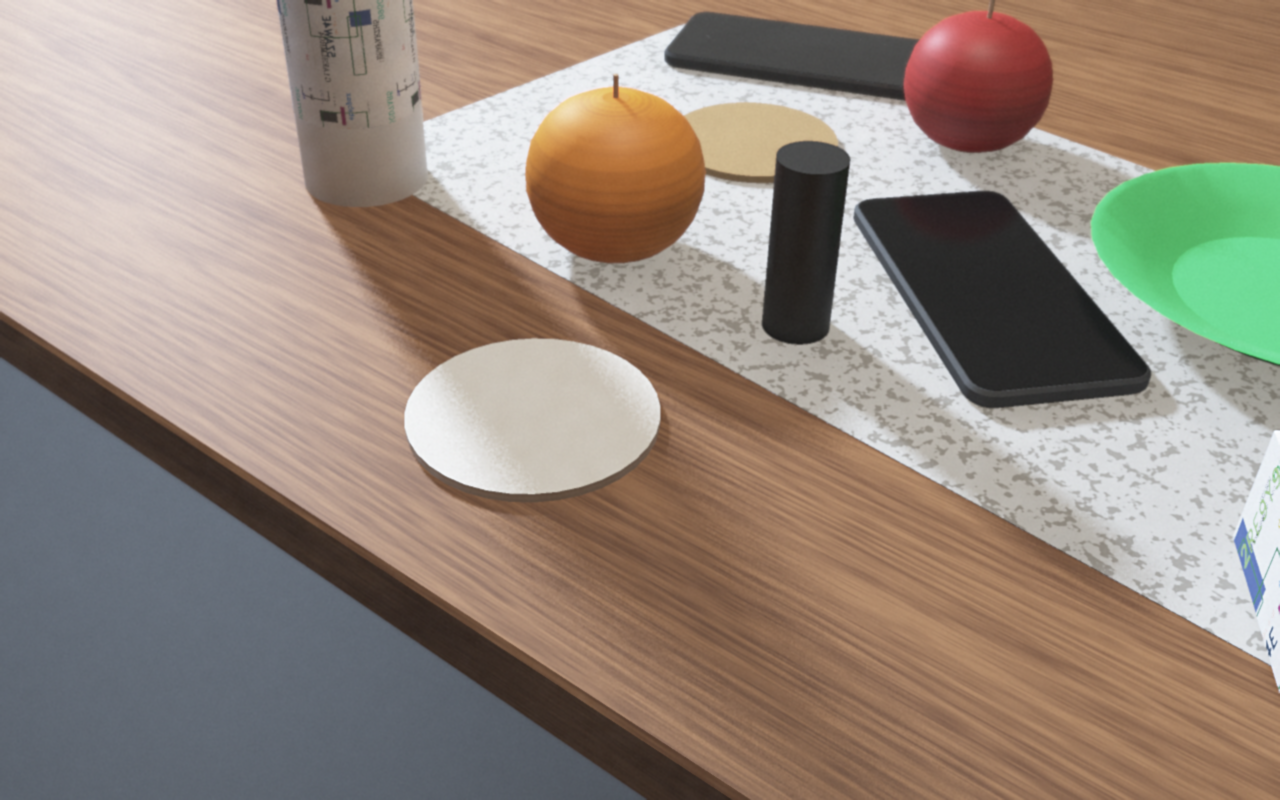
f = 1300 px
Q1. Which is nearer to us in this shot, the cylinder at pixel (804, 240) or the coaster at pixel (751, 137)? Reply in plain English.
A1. The cylinder is nearer the lens.

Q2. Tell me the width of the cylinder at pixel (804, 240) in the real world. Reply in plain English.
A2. I'd estimate 2.7 cm.

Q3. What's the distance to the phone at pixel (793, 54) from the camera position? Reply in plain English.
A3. Around 75.4 cm.

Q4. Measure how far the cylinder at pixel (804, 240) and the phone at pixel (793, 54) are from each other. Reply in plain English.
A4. Straight line: 28.9 cm.

